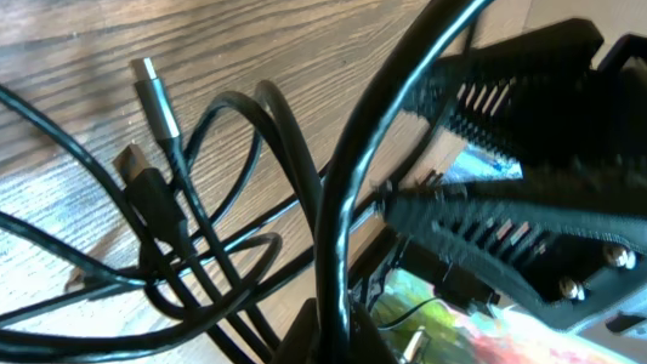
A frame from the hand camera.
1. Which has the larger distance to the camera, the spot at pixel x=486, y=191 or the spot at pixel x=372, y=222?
The spot at pixel x=372, y=222 is deeper.
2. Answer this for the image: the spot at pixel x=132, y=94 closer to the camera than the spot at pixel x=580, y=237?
nope
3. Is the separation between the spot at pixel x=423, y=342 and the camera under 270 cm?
yep
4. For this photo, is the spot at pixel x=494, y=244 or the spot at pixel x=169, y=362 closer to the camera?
The spot at pixel x=494, y=244 is closer to the camera.
